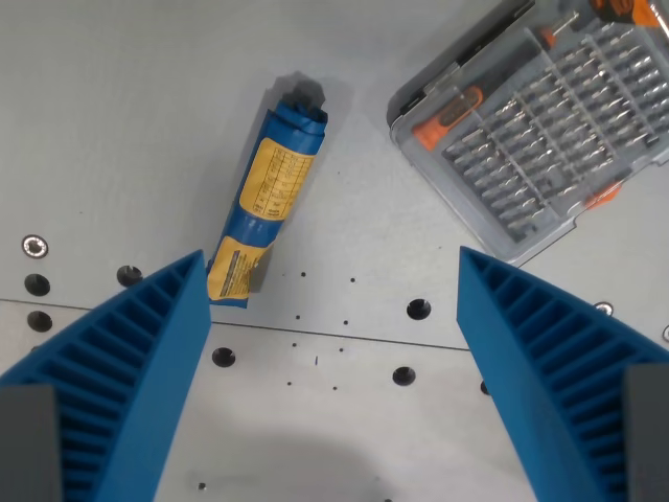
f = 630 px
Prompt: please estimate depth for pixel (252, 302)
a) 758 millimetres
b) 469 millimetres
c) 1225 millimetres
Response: b

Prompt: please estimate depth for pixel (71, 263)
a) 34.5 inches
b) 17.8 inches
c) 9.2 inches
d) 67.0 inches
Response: b

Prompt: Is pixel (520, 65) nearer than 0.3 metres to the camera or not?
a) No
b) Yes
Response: a

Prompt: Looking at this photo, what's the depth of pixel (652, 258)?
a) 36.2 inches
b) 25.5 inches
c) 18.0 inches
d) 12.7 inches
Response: c

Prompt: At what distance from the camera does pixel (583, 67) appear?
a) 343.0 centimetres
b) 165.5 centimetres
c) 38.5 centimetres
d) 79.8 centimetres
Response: c

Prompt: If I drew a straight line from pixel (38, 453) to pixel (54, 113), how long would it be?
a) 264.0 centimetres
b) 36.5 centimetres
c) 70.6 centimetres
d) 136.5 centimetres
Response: b

